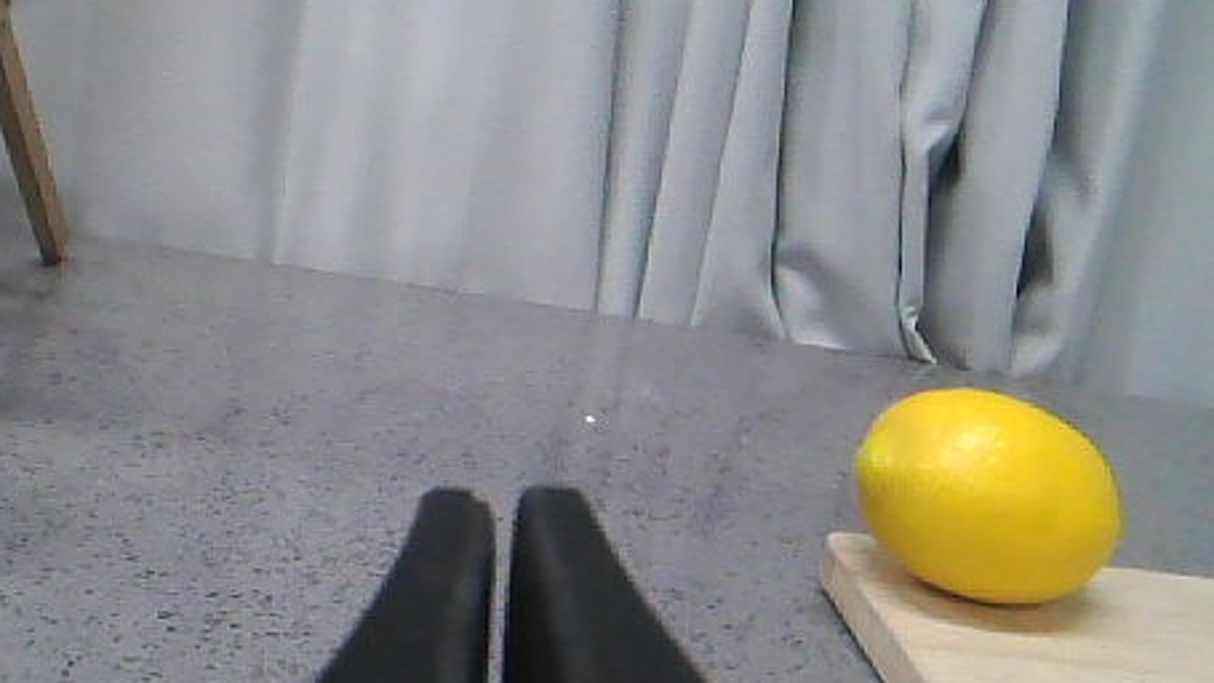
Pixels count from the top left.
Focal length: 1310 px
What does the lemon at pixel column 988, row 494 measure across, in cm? 7.6
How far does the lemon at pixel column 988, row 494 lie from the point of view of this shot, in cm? 38.8
